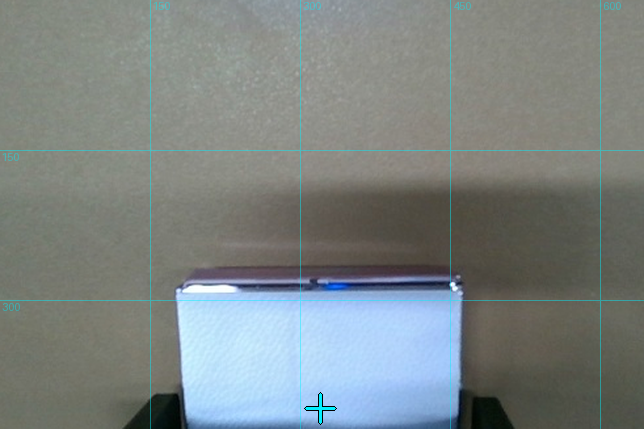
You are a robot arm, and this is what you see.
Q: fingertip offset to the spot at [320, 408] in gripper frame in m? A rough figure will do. 0.00 meters left, then 0.02 meters up, then 0.03 meters back
